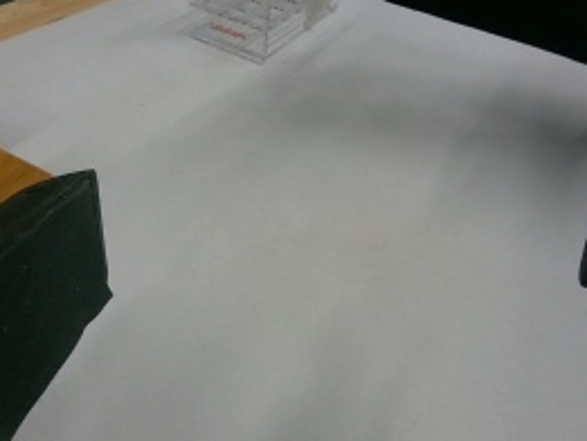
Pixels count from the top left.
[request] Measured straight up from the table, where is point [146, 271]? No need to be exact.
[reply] ~0.00 m
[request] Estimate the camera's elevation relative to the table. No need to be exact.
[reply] ~0.21 m
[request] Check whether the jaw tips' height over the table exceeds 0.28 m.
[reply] no
